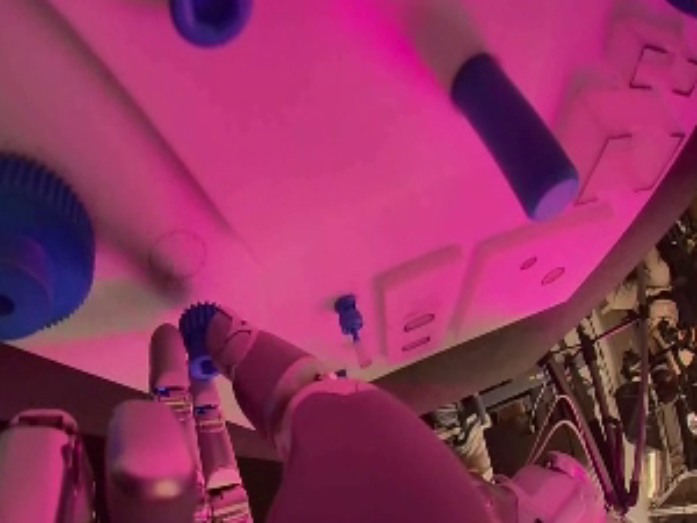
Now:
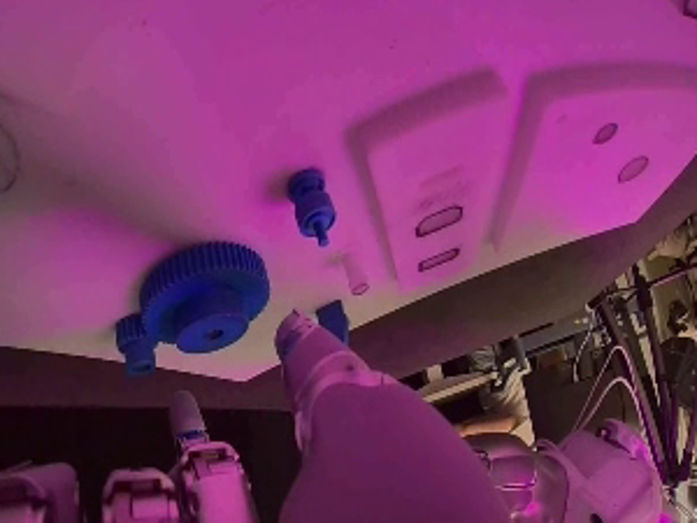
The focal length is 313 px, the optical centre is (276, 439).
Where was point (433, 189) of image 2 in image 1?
[417, 306]
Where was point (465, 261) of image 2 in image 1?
[434, 343]
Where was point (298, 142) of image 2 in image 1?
[348, 282]
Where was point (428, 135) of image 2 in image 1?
[419, 281]
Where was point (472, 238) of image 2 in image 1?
[440, 329]
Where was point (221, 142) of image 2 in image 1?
[310, 280]
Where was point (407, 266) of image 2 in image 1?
[395, 349]
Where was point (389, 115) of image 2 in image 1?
[398, 269]
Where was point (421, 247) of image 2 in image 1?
[406, 337]
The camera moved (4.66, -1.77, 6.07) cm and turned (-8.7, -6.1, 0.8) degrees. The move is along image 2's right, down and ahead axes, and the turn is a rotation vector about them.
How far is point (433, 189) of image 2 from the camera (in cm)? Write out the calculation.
Match in image 1: (417, 306)
Lens distortion: too large to triangulate
Depth by eye ≈ 9.9 cm
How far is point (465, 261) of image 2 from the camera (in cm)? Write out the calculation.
Match in image 1: (434, 343)
Lens distortion: too large to triangulate
Depth by eye ≈ 16.1 cm
